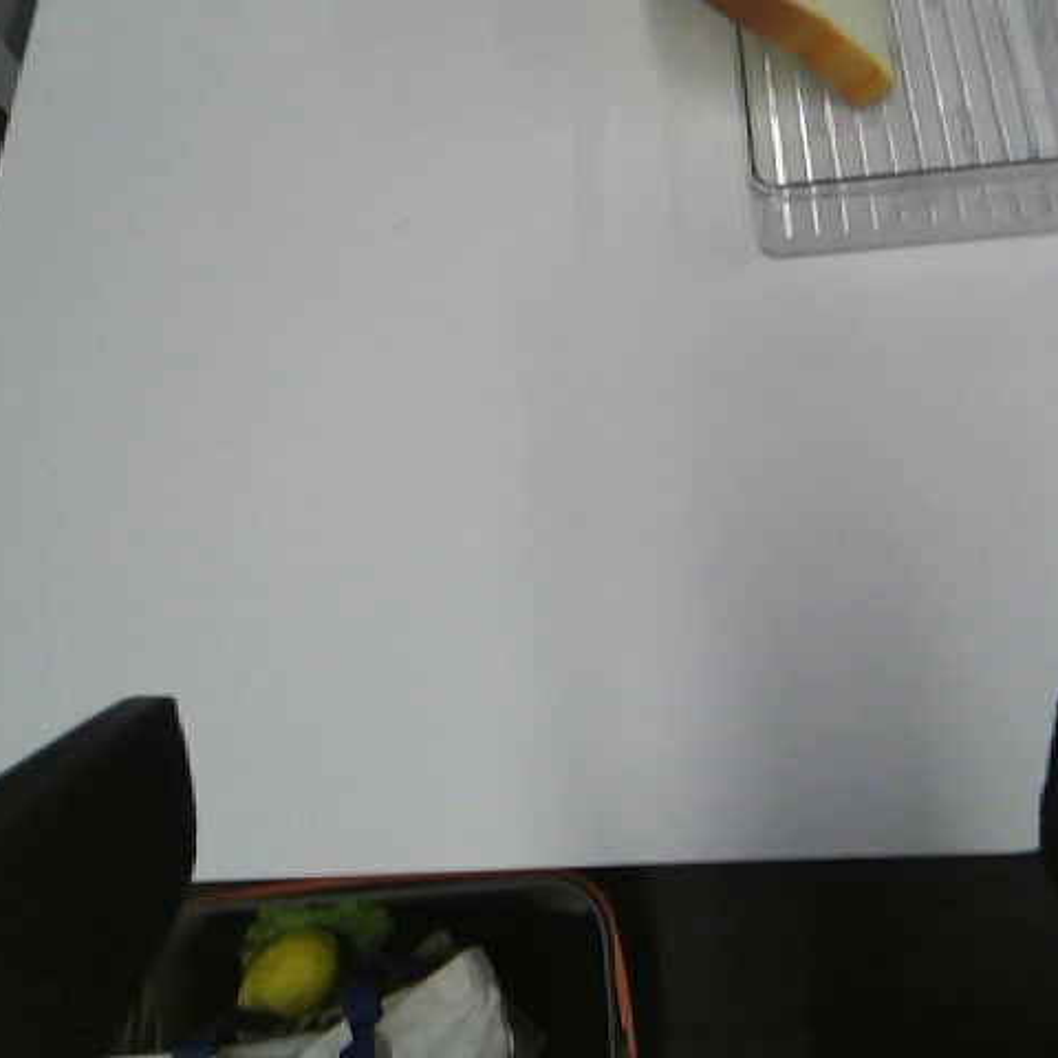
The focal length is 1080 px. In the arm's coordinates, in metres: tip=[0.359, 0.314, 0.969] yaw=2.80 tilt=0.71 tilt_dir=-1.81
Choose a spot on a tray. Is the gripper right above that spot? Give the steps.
Tray: pixel (1010, 120)
Where the gripper would land: (663, 834)
Offset right in the picture ≈ 0.139 m
Offset up in the picture ≈ 0.268 m
Picture right, in the arm's axes = (cos(yaw), sin(yaw)) = (cos(2.80), sin(2.80)) = (-0.942, 0.335)
Picture up, in the arm's axes = (-sin(yaw), cos(yaw)) = (-0.335, -0.942)
Move = offset right × picture right + offset up × picture up = 0.139 × (-0.942, 0.335) + 0.268 × (-0.335, -0.942) = (-0.221, -0.206) m
New position = tip + move = (0.359, 0.314) + (-0.221, -0.206) = (0.138, 0.108) m
Distance to move = √((-0.221)² + (-0.206)²) = 0.302 m
Lined up (within 0.02 m)? 0.302 ≥ 0.02, so no
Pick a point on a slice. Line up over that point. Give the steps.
Slice: pixel (838, 38)
Where the gripper would land: (663, 834)
Offset right in the picture ≈ 0.068 m
Offset up in the picture ≈ 0.279 m
Picture right, in the arm's axes = (cos(yaw), sin(yaw)) = (cos(2.80), sin(2.80)) = (-0.942, 0.335)
Picture up, in the arm's axes = (-sin(yaw), cos(yaw)) = (-0.335, -0.942)
Move = offset right × picture right + offset up × picture up = 0.068 × (-0.942, 0.335) + 0.279 × (-0.335, -0.942) = (-0.158, -0.240) m
New position = tip + move = (0.359, 0.314) + (-0.158, -0.240) = (0.201, 0.074) m
Distance to move = √((-0.158)² + (-0.240)²) = 0.287 m
Already lined up (within 0.02 m)? 0.287 ≥ 0.02, so no
